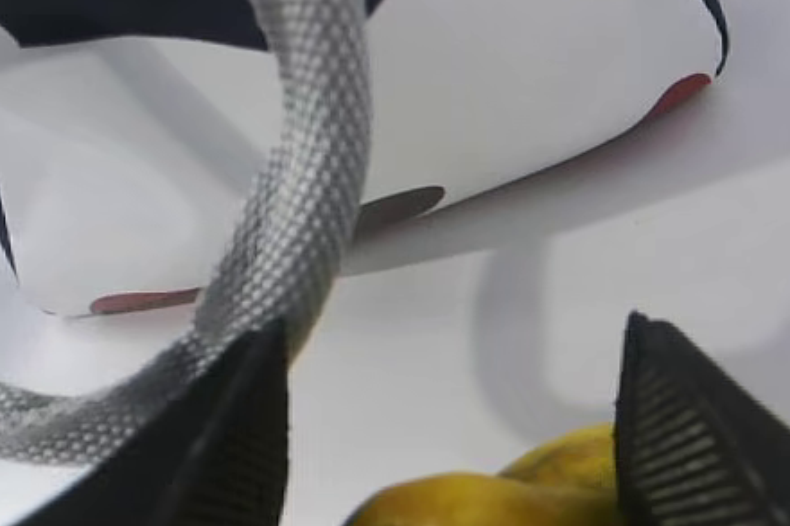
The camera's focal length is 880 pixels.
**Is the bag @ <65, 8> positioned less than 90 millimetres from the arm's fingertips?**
no

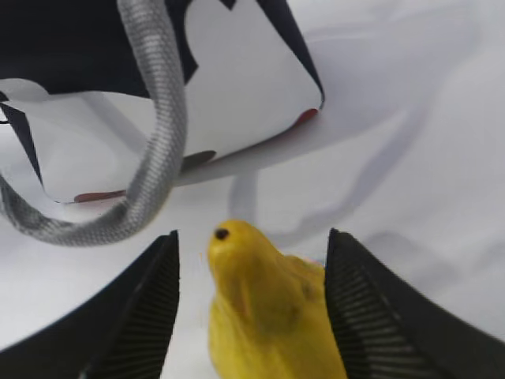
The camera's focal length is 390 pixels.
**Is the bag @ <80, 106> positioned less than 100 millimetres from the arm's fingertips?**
no

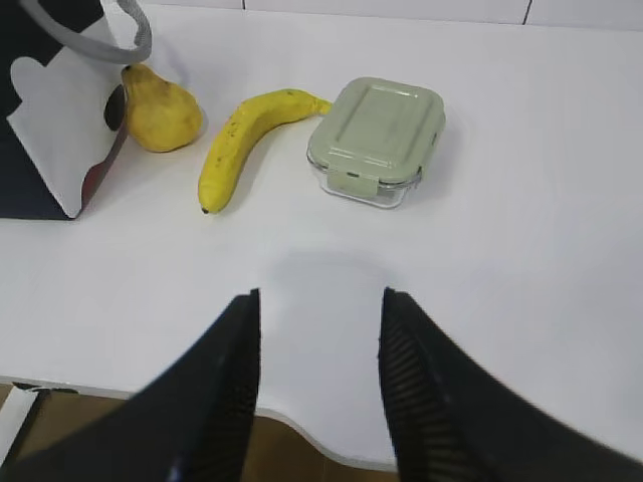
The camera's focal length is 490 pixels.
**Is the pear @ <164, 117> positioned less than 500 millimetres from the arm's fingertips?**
yes

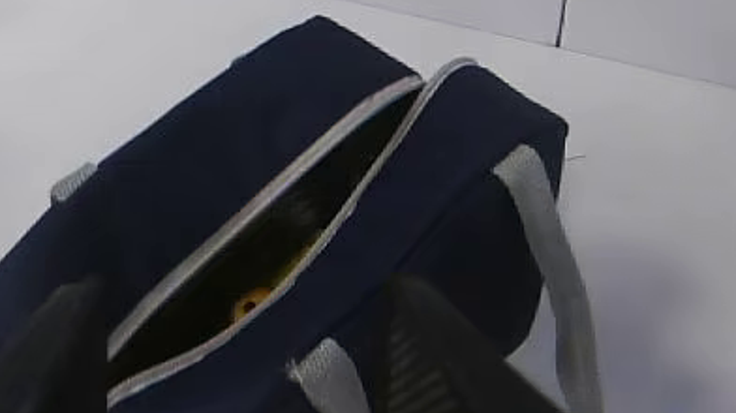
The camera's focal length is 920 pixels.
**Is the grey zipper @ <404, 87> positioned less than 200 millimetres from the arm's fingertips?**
no

